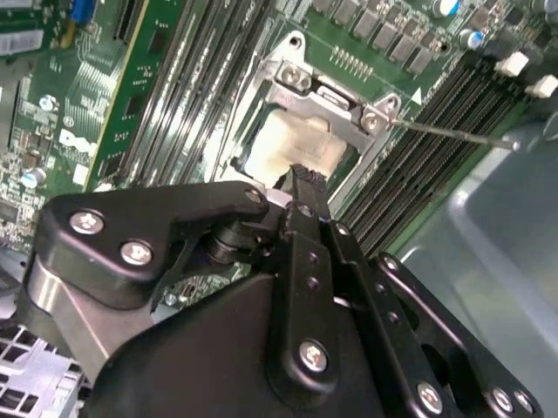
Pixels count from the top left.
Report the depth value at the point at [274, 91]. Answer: About 16.2 centimeters.
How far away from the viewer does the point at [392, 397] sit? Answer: About 6.6 centimeters.
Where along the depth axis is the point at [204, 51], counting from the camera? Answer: About 15.7 centimeters.
